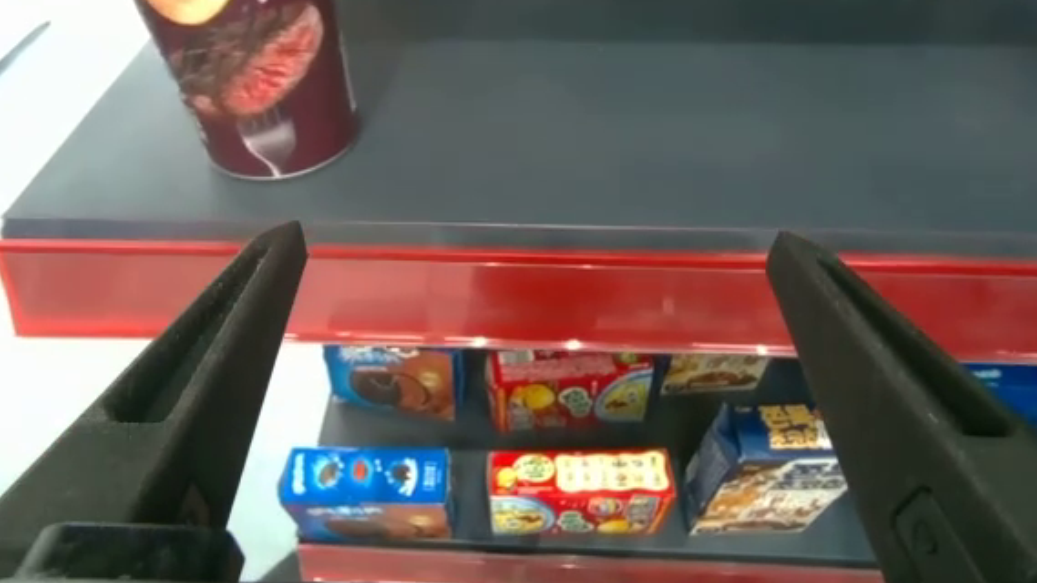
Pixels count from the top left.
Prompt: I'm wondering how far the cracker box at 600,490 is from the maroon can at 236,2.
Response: 41.9 cm

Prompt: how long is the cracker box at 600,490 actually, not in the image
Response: 14.7 cm

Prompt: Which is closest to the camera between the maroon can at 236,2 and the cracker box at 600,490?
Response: The maroon can

